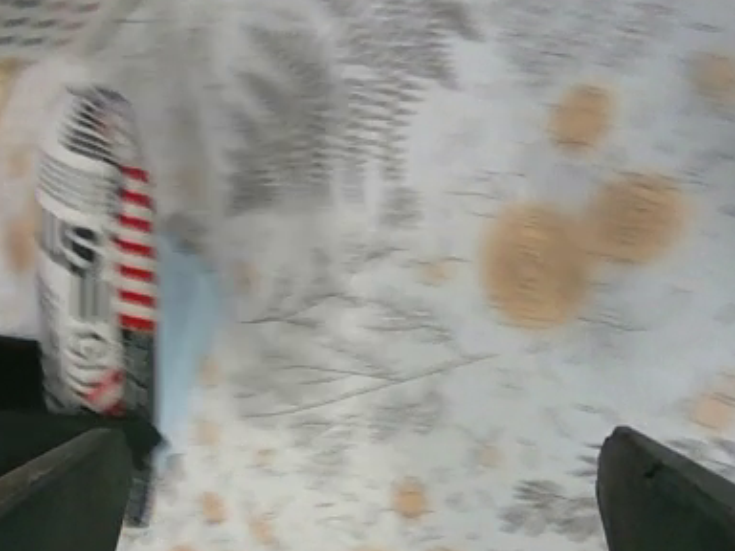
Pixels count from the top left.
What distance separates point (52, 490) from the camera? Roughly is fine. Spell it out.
Eleven centimetres.
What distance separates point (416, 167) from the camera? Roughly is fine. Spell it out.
Thirty-three centimetres.
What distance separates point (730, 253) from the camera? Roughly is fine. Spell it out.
Twenty-six centimetres.
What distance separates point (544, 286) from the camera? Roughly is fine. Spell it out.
Thirty centimetres.
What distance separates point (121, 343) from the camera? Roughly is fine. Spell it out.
Twenty-six centimetres.
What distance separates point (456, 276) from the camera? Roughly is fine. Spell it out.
Thirty-two centimetres.
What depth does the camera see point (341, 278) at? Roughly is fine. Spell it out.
Thirty-six centimetres.
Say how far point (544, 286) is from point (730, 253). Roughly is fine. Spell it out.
Seven centimetres.
